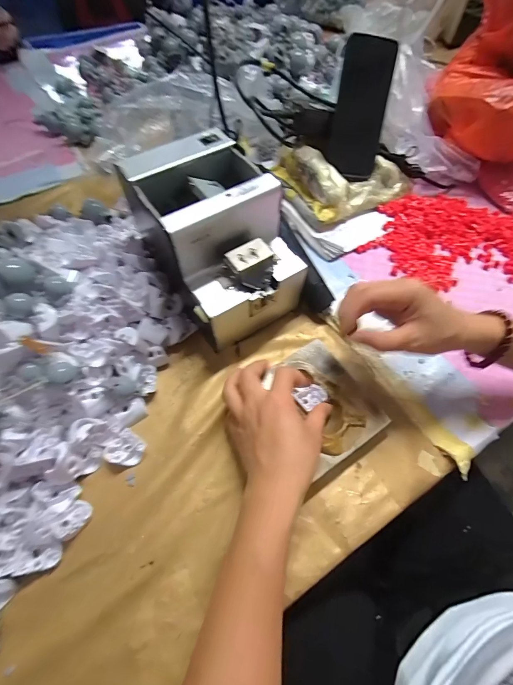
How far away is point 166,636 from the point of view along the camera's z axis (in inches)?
9.96

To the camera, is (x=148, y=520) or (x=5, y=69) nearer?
(x=148, y=520)

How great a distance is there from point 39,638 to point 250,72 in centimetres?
68.5

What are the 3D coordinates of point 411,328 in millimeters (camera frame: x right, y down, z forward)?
(128, -12, 265)

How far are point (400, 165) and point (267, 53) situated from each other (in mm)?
372

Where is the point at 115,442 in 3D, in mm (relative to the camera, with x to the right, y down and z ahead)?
(-141, 100, 320)

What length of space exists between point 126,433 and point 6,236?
1.033 feet

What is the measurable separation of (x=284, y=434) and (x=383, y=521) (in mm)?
141

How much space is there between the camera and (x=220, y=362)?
0.370 meters

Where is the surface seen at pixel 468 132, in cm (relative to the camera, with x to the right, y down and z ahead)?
(31.5, -31.1, 47.4)

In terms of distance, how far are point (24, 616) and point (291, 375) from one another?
11.73 inches

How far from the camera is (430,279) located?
435 millimetres

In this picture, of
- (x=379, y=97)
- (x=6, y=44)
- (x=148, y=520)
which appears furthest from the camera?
(x=6, y=44)

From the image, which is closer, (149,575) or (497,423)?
(149,575)

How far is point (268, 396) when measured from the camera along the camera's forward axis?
0.901 ft

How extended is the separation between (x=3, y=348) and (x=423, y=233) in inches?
21.14

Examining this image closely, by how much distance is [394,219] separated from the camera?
0.488 metres

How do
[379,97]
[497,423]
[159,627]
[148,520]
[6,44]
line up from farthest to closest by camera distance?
[6,44] > [379,97] > [497,423] > [148,520] > [159,627]

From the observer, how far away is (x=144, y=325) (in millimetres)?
353

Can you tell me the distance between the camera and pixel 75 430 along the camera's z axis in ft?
0.972

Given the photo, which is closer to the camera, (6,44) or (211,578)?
(211,578)

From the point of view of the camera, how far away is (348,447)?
30.5 cm

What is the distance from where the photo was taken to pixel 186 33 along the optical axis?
838 millimetres
